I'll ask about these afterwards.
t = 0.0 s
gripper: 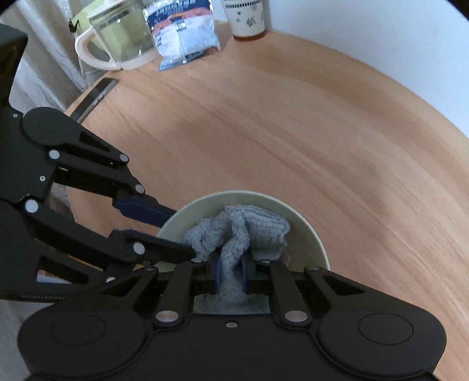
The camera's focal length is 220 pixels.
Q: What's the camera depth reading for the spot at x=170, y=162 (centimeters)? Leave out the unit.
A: 27.6
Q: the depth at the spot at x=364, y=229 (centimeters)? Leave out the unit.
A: 18.8
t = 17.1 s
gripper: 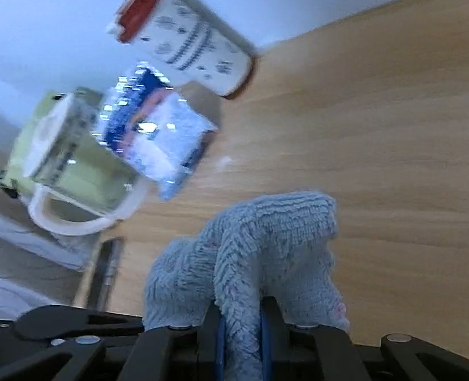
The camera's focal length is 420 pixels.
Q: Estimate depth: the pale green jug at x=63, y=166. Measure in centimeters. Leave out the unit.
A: 54.3
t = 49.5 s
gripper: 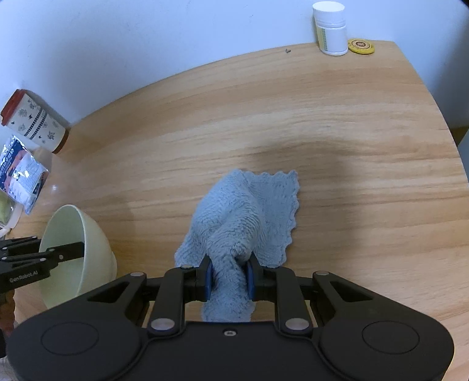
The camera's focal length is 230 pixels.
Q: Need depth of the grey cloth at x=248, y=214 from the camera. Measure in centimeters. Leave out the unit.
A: 13.8
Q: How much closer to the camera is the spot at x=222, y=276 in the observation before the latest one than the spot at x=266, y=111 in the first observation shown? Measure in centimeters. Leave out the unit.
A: 15.4
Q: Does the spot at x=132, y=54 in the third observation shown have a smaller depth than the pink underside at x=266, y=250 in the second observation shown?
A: no
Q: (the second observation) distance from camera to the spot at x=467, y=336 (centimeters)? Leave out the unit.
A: 21.4
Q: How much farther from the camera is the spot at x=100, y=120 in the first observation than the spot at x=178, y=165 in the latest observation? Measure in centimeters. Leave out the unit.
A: 9.6
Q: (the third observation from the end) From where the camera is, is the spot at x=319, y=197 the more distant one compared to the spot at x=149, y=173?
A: no
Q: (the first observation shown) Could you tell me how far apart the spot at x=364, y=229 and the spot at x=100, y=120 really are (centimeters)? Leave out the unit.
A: 48.9
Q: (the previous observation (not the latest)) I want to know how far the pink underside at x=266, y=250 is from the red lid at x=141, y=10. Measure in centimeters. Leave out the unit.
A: 43.0
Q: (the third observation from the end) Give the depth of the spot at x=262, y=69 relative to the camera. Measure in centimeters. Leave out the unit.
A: 30.8
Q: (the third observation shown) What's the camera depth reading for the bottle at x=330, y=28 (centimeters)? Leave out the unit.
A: 23.5
